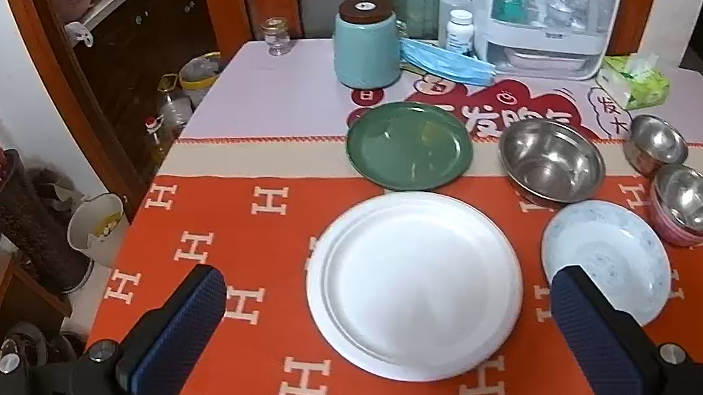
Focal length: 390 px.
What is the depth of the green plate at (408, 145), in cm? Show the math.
Actual size ~ 17.8 cm
Edges: (345, 147), (472, 145)
Size in the image = sqrt((472 - 345)**2 + (147 - 145)**2) = 127 px
Depth = focal length * actual size / size in the image = 390 * 17.8 / 127 = 54.7 cm
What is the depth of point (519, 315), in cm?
37.6
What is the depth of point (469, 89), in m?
0.66
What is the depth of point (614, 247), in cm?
41.9
